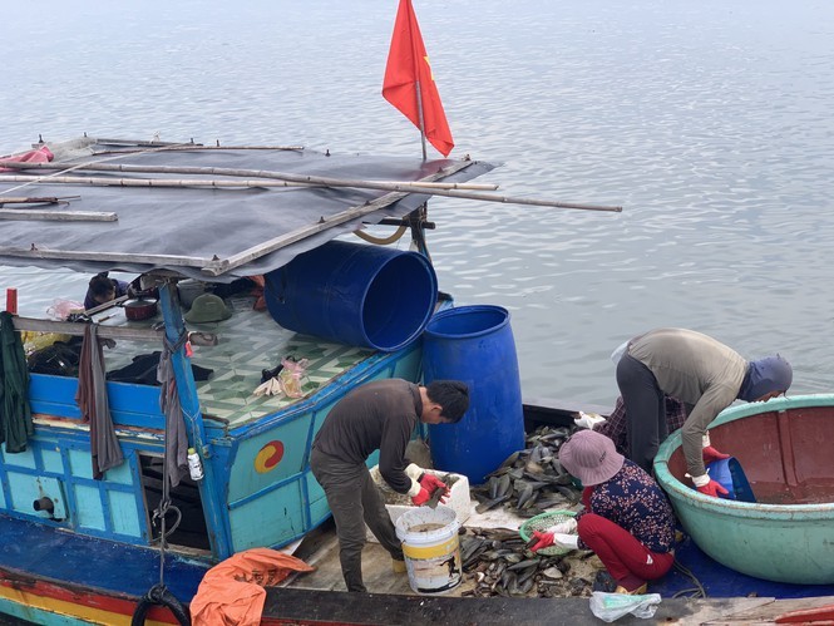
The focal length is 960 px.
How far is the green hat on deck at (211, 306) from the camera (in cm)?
750.8
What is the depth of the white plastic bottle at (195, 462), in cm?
558.2
